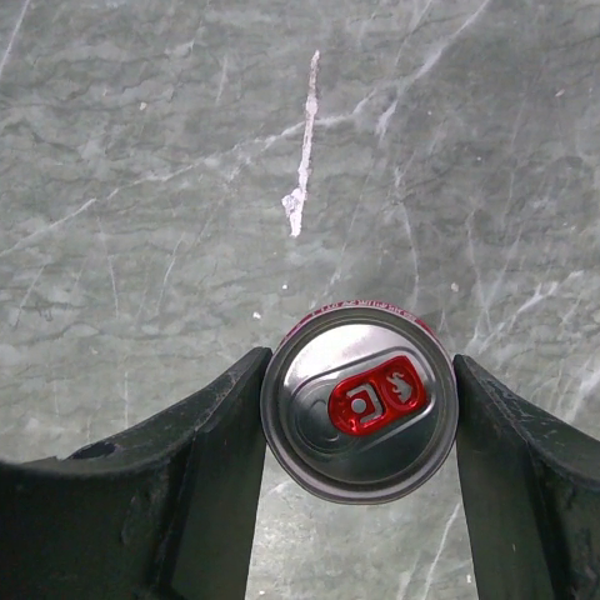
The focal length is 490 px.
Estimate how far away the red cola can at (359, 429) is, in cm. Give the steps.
Actual size ≈ 5.2 cm
Edge pixels: (359, 300), (359, 503)
Apparent size = 503 − 300 = 203 px
Distance from the camera = focal length × actual size / apparent size = 490 × 5.2 / 203 = 12.6 cm
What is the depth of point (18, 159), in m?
0.280
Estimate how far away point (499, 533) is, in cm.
9.3
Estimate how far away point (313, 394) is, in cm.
12.5
